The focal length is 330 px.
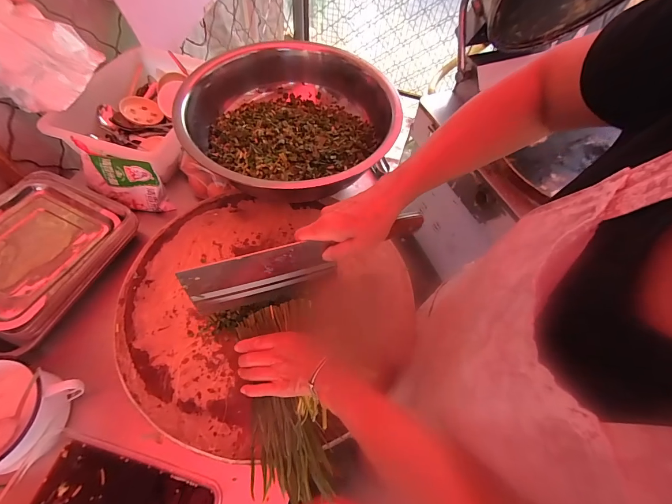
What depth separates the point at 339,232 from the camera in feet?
1.268

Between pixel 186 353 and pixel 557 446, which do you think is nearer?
pixel 557 446

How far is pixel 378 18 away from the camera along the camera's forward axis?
154.2 cm

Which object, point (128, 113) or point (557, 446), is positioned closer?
point (557, 446)

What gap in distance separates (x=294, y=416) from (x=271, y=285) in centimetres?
17.5

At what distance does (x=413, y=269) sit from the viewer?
132.9cm

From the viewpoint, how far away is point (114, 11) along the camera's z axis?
0.837m

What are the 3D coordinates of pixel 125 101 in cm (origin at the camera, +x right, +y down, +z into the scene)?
(-51.7, -37.1, 80.2)

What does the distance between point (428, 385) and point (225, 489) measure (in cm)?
33.4

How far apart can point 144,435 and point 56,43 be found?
0.736 m

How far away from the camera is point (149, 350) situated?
0.487 m

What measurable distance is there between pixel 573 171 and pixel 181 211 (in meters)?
1.102

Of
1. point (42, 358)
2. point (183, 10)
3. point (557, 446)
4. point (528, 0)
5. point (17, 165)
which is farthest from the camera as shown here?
point (183, 10)

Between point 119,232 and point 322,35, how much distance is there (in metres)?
1.578

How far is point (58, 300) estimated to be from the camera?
54.0 centimetres

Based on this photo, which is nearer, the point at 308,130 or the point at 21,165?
the point at 308,130

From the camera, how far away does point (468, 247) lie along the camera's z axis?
47.00 inches

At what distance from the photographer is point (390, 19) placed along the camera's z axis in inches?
60.05

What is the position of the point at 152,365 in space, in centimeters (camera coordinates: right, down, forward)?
(-26.7, 16.5, 47.6)

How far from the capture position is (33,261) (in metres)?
0.564

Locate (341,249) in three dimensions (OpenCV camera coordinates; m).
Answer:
(0.007, -0.003, 0.402)

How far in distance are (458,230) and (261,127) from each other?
2.774 ft

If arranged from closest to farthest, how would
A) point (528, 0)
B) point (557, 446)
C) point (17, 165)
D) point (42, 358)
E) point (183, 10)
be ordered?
point (557, 446) < point (42, 358) < point (17, 165) < point (528, 0) < point (183, 10)
